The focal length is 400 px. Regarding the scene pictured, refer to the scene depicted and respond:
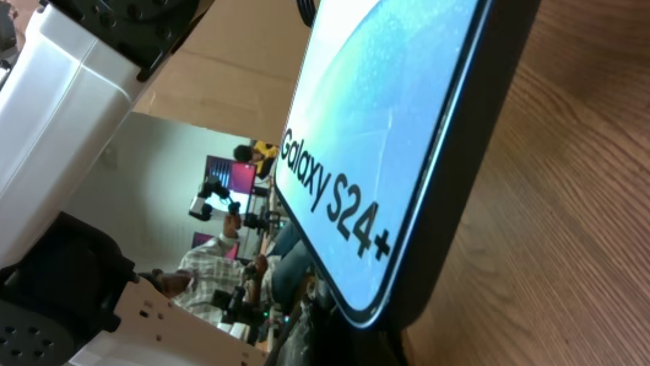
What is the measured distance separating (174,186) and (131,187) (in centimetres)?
39.4

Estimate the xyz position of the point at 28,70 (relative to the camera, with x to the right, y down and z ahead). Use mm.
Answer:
(-149, -57, 206)

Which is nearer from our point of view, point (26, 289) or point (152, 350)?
point (26, 289)

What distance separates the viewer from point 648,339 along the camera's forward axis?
0.218 m

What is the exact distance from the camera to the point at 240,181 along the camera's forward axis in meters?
3.208

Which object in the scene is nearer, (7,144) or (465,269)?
(7,144)

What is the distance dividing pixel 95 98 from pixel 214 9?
2.024ft

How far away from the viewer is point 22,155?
8.94 inches

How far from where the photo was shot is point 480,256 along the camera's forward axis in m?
0.388

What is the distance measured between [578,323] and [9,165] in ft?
1.208

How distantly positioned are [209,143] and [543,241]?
3.764 meters

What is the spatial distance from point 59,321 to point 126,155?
3.914 m

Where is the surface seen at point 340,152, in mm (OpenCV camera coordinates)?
(3, -6, 75)

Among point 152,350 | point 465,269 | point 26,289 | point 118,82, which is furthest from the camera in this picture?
point 465,269

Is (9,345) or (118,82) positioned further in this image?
(9,345)

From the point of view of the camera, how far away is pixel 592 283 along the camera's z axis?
26.0cm

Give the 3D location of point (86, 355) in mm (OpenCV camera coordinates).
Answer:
(-181, 131, 311)

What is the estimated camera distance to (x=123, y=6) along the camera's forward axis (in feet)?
0.609

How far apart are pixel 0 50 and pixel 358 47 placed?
4.164 metres

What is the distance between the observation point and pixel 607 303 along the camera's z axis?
0.809ft

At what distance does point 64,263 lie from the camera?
11.97 inches

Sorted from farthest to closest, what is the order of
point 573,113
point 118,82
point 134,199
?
point 134,199 > point 573,113 > point 118,82

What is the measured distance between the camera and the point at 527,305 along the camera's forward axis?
31.3cm
